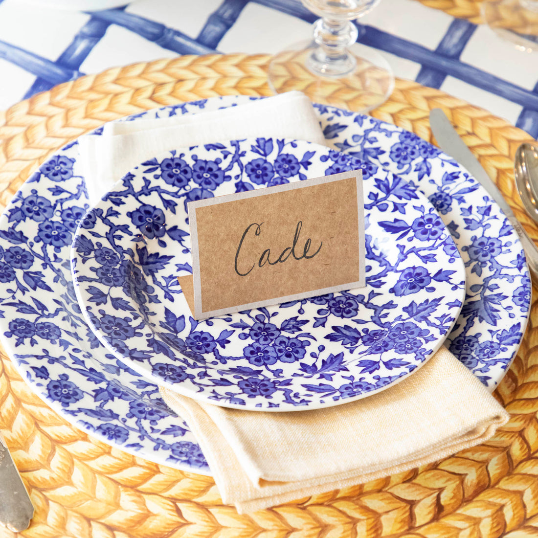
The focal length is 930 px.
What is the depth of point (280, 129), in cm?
52.5
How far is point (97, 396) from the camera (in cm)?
41.3
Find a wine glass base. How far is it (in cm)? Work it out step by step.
Location: (333, 84)
Edges: (269, 69), (393, 85)
Span in pixels = √((393 - 269)² + (85 - 69)²) = 125 px
True span ≈ 8.6 cm
Distance from the camera = focal length · true span / span in pixels = 930 · 8.6 / 125 = 64.0 cm
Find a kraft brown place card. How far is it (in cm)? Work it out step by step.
Location: (276, 244)
Edges: (178, 278), (362, 215)
Span in pixels = √((362 - 178)² + (278 - 215)²) = 194 px
True span ≈ 9.4 cm
Distance from the camera = focal length · true span / span in pixels = 930 · 9.4 / 194 = 45.1 cm
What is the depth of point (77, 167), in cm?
51.0
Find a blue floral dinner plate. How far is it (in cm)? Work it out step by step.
Location: (270, 334)
Edges: (71, 262), (459, 310)
Span in pixels = √((459 - 71)² + (310 - 262)²) = 391 px
True span ≈ 19.0 cm
Distance from the camera = focal length · true span / span in pixels = 930 · 19.0 / 391 = 45.2 cm
